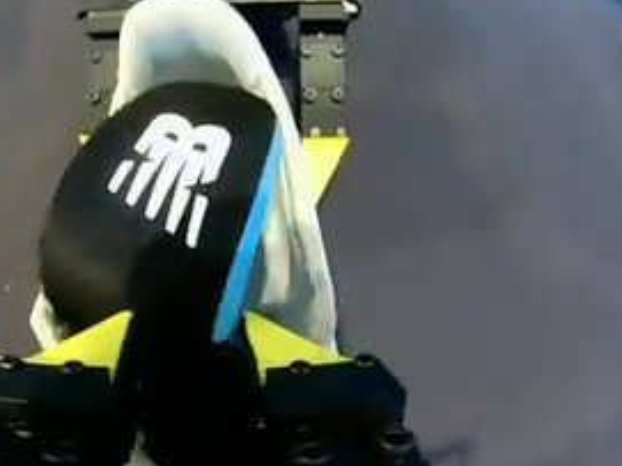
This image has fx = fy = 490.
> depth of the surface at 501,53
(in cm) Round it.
Maybe 28 centimeters.
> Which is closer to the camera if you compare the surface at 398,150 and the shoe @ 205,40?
The shoe @ 205,40 sits closer.
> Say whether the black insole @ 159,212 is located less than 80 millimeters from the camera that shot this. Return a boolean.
False
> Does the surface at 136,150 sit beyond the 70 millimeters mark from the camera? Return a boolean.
True
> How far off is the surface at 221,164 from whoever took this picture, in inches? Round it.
The surface at 221,164 sits about 5 inches away.
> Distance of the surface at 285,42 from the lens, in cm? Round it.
Around 26 centimeters.
